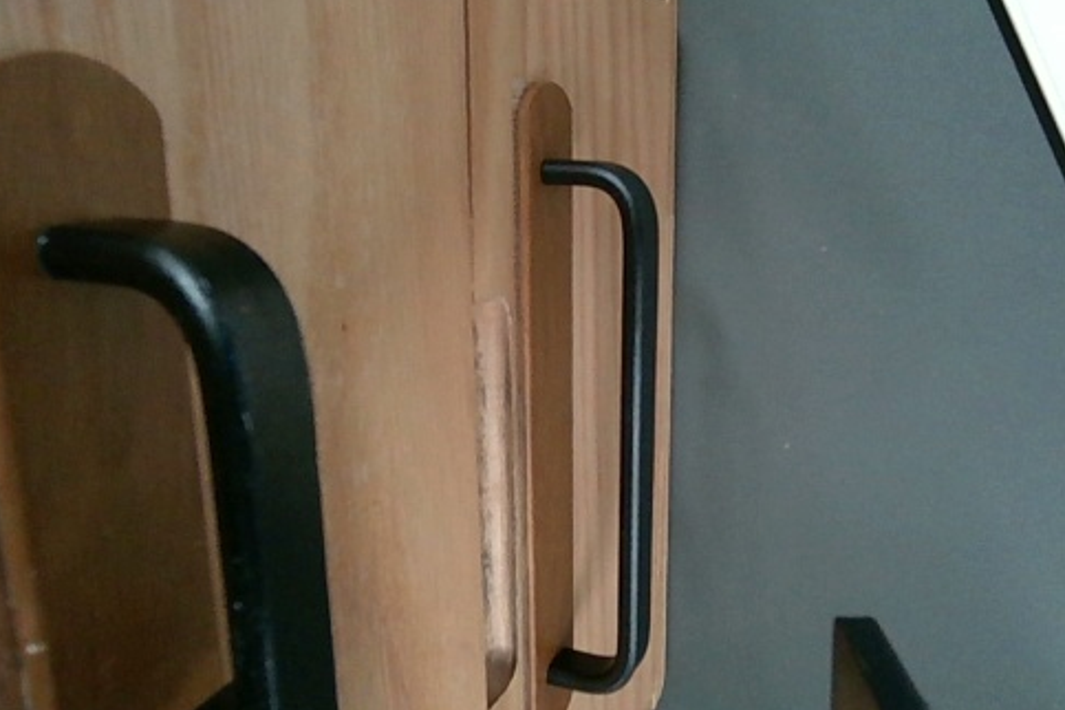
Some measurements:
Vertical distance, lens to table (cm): 35.8
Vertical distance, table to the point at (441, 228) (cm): 18.1
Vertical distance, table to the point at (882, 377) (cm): 0.0
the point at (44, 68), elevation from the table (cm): 27.8
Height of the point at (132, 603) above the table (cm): 27.9
